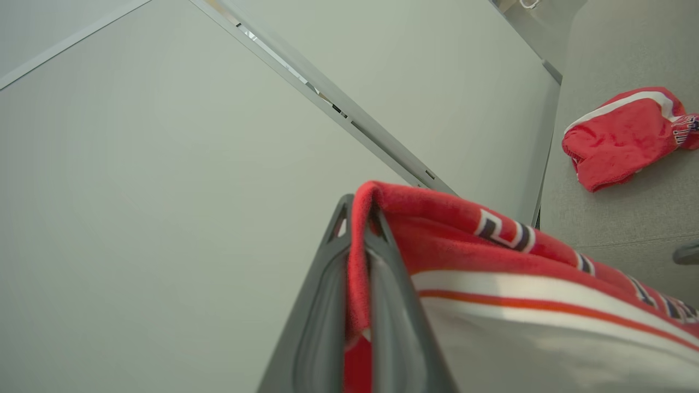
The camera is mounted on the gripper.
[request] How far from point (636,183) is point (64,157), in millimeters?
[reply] approximately 934 millimeters
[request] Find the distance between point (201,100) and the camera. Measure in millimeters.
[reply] approximately 531 millimeters
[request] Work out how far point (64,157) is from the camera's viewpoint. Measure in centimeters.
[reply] approximately 41.1 centimeters
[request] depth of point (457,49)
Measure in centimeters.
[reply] approximately 89.8 centimeters
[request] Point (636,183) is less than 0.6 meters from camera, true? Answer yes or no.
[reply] yes
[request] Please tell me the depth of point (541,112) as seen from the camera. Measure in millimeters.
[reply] approximately 1043 millimeters
